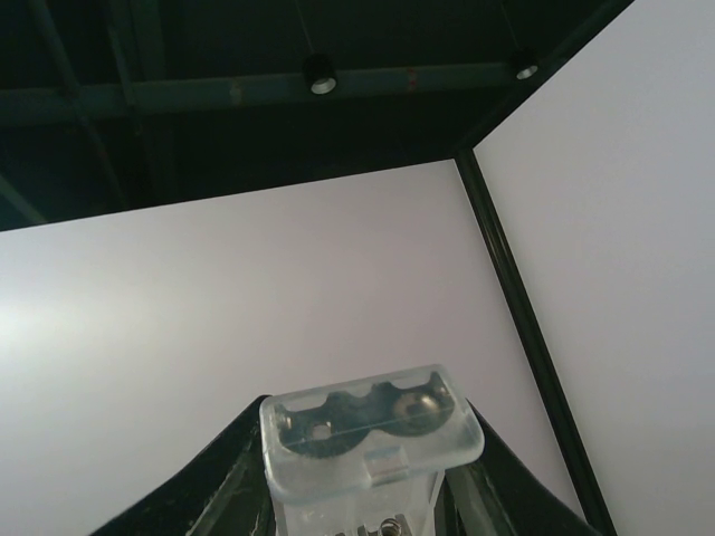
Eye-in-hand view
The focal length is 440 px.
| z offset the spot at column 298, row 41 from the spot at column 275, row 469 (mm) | 2395 |
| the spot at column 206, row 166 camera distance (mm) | 3107 |
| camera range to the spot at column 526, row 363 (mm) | 793 |
